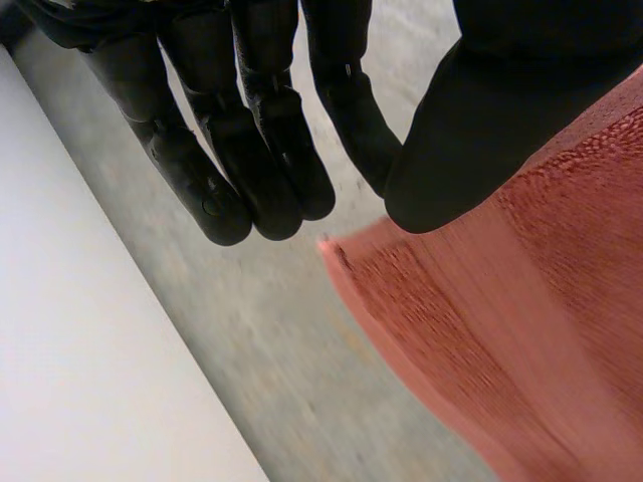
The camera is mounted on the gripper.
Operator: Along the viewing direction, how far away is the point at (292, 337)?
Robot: 61.5 centimetres
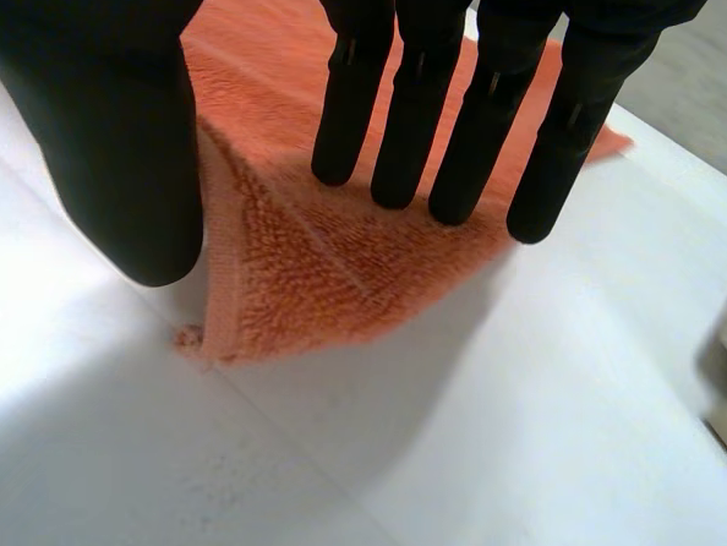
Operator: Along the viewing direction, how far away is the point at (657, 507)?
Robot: 15.3 centimetres
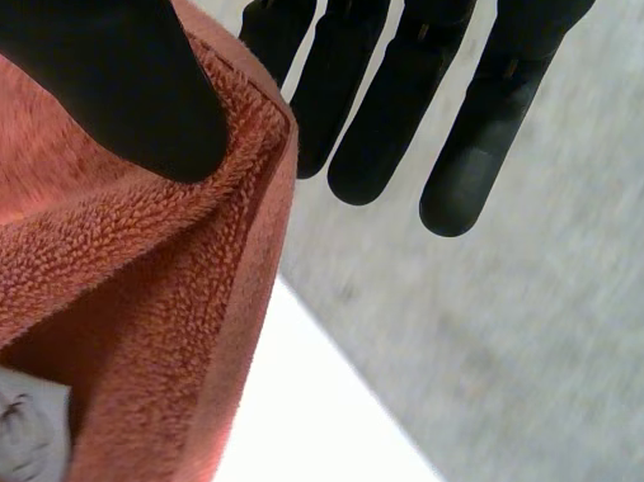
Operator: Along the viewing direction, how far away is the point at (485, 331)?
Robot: 67.9 centimetres
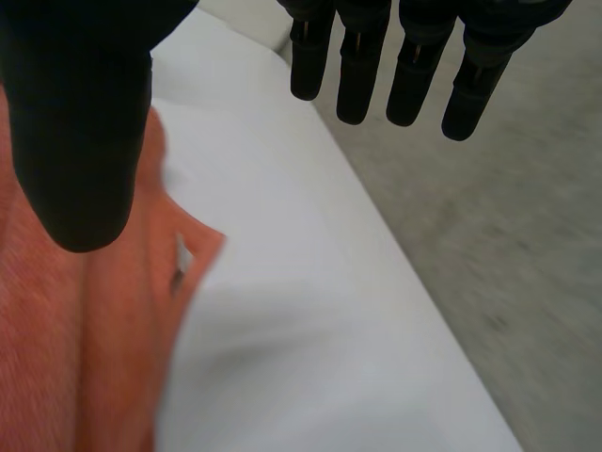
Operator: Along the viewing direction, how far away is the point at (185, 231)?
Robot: 37.5 centimetres
